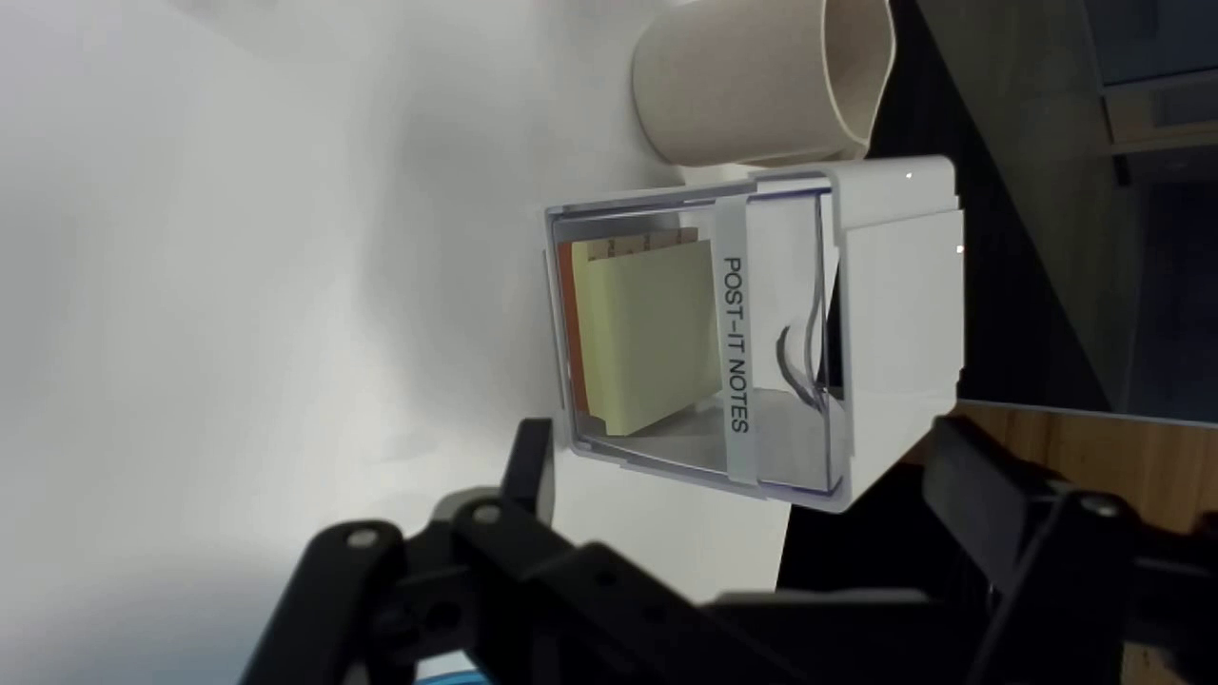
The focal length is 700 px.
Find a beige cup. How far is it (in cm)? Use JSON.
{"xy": [758, 69], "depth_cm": 29.5}
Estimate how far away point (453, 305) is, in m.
0.276
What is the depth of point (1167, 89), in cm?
427.9
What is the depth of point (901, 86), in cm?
246.5
